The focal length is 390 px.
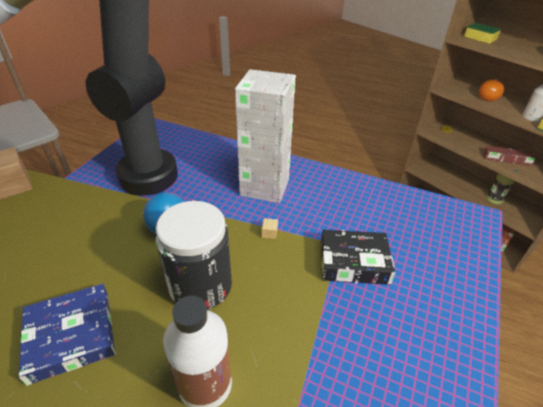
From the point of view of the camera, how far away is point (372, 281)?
53.8 centimetres

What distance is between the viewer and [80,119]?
2.59 m

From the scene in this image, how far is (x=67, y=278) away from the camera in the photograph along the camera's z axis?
1.762 feet

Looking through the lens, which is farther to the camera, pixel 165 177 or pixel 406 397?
pixel 165 177

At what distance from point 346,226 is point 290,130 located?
178mm

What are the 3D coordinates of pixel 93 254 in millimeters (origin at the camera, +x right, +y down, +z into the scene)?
(-264, 75, 570)

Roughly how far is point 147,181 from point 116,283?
189mm

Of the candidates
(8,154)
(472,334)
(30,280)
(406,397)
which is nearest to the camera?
(406,397)

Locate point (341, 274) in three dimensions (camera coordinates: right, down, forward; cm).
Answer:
(9.5, 9.6, 53.2)

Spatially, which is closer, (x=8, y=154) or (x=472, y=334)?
(x=472, y=334)

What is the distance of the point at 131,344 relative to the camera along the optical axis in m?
0.47

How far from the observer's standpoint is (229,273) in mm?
502

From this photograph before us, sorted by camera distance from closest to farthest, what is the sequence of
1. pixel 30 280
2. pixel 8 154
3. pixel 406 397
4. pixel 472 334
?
pixel 406 397 < pixel 472 334 < pixel 30 280 < pixel 8 154

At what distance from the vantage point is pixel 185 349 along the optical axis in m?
0.34

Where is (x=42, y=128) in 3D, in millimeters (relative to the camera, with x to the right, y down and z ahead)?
(-976, -318, 1629)

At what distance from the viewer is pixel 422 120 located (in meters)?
1.72

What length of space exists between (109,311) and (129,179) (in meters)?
0.24

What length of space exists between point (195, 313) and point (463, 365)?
0.33m

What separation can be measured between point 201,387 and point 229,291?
0.512 feet

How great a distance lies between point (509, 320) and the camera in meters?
1.52

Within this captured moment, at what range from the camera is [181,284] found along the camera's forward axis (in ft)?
1.52

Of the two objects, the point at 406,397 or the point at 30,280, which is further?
the point at 30,280

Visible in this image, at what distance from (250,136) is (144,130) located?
17.3 cm
